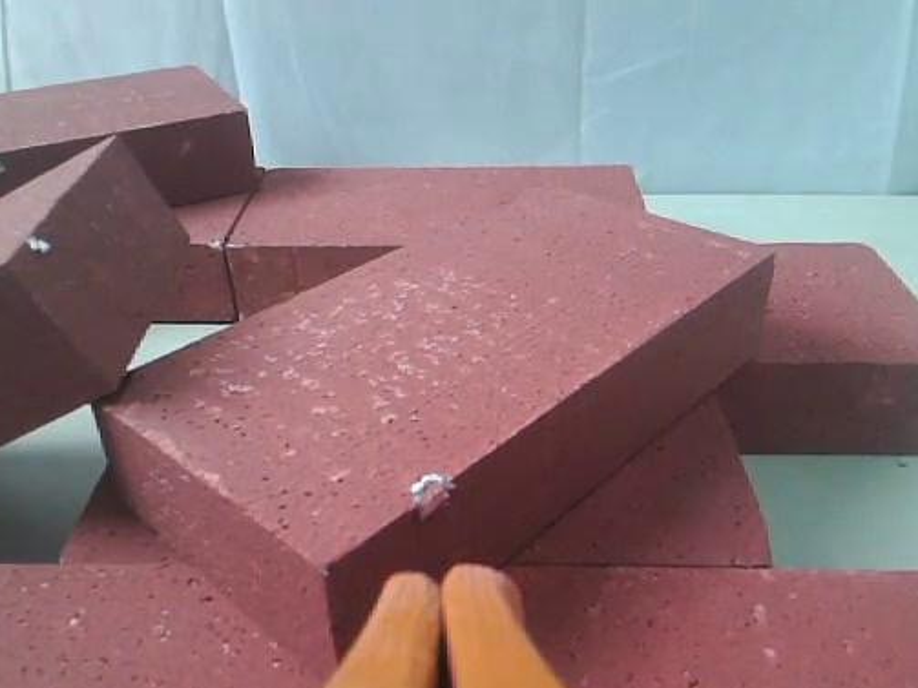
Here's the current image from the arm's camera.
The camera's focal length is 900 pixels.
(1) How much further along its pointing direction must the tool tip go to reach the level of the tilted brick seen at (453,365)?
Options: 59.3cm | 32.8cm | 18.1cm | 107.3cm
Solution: 18.1cm
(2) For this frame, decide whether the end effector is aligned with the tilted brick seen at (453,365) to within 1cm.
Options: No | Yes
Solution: No
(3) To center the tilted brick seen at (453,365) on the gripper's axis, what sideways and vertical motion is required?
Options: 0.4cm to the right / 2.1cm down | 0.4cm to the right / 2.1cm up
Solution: 0.4cm to the right / 2.1cm down
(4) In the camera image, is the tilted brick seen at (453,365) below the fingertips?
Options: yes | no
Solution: no
